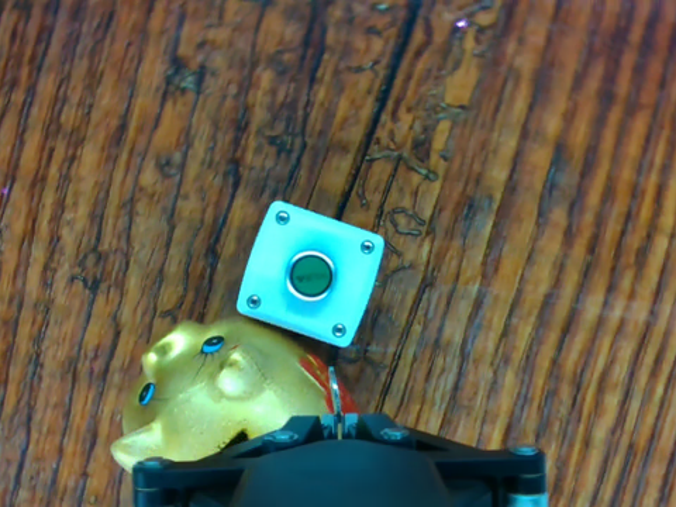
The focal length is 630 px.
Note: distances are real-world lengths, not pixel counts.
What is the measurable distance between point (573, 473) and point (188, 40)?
41.1 cm

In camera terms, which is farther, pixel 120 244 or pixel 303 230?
pixel 120 244

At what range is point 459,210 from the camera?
1.487 ft

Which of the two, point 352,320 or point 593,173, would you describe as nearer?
point 352,320

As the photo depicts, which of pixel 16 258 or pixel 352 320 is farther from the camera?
pixel 16 258

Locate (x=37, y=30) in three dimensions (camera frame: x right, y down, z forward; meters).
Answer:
(-0.203, -0.151, 0.436)

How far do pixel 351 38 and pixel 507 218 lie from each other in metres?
0.169

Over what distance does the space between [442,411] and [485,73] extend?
24.3 cm

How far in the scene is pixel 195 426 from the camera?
329 mm

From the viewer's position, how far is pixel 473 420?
455mm

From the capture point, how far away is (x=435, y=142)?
45.2 centimetres

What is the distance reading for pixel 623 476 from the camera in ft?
1.513

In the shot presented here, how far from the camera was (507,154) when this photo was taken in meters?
0.455

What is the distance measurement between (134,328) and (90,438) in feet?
0.267

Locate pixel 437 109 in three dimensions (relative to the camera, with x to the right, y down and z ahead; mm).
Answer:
(70, -102, 452)

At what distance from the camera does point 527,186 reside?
0.456 meters

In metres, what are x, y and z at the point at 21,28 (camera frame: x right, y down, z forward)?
(-0.214, -0.152, 0.436)

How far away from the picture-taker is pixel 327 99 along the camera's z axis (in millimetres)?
448

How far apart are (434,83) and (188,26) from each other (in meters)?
0.175

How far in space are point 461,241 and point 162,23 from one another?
0.256 metres

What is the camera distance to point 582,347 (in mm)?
459
